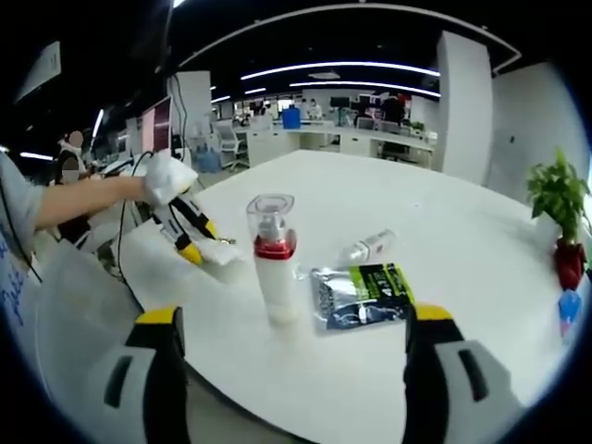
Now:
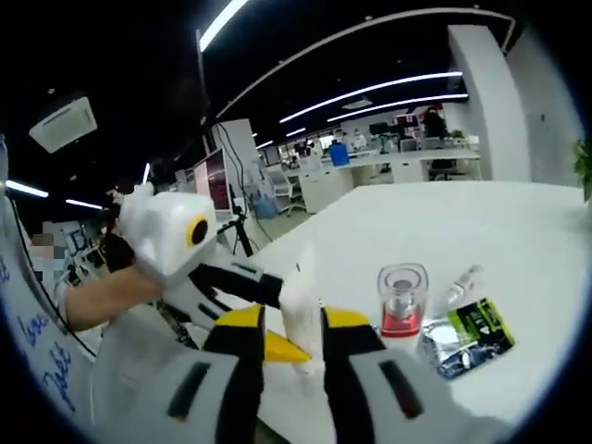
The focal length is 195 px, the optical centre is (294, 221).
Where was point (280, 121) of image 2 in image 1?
[241, 78]
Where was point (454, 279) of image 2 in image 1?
[361, 239]
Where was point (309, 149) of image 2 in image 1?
[264, 109]
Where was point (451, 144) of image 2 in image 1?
[408, 133]
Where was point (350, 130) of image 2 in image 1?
[309, 98]
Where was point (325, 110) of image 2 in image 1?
[289, 75]
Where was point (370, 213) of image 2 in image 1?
[301, 173]
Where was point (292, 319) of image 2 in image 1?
moved
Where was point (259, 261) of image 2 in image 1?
hidden
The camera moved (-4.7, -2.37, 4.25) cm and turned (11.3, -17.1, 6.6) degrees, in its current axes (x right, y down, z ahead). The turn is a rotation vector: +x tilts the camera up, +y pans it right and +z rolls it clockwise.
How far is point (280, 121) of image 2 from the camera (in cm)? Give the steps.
In image 1: (241, 78)
Lens distortion: too large to triangulate
Depth by eye ≈ 500.1 cm
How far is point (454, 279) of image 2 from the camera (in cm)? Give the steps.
In image 1: (361, 239)
Lens distortion: too large to triangulate
Depth by eye ≈ 25.7 cm
